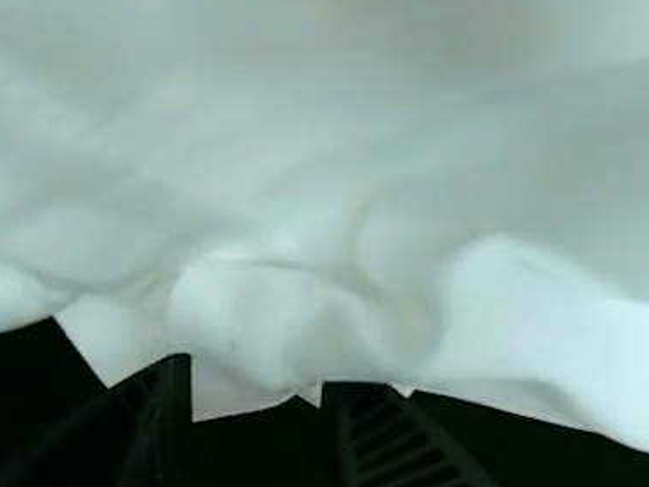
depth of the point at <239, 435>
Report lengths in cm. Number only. 17.7
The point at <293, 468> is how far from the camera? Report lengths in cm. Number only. 18.3
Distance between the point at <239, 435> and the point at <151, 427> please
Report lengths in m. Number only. 0.049
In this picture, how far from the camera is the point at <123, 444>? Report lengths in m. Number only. 0.124
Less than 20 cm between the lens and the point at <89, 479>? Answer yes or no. Yes.
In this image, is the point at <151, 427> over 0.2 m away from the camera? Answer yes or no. No.
